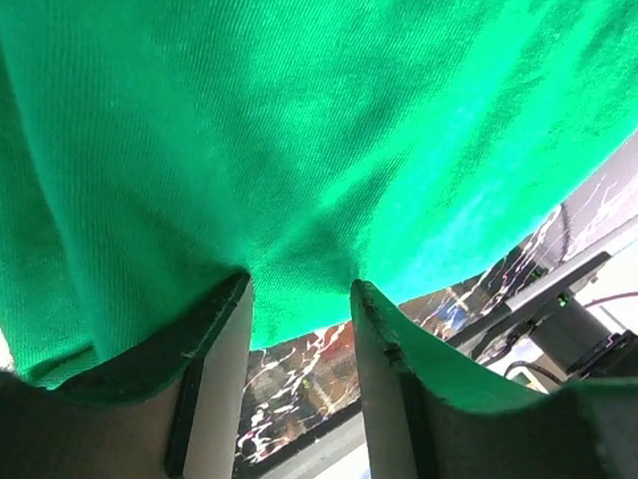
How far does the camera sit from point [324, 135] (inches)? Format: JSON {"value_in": 5.0}
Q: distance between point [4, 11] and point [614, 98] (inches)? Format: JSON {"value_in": 6.8}
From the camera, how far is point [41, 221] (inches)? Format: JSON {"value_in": 3.9}
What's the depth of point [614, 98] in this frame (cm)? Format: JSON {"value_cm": 16.7}
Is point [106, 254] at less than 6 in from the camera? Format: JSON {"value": true}
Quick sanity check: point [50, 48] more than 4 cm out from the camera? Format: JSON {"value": true}
